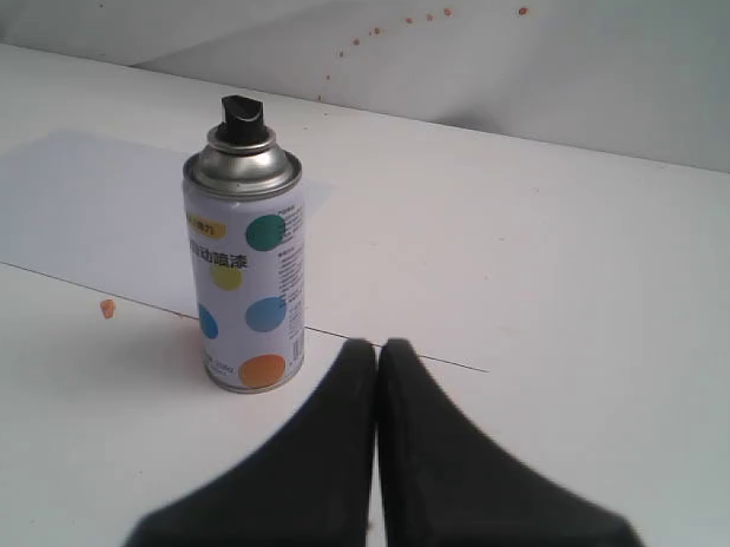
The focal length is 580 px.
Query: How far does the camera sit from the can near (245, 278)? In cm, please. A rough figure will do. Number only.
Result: 29
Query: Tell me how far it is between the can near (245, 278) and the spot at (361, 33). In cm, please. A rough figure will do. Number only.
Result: 48
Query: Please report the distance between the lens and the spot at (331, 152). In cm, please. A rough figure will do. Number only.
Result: 63
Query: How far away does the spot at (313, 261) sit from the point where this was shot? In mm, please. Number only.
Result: 458
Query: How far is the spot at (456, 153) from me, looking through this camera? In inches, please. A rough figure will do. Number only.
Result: 25
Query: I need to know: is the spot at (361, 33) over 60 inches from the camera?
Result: no
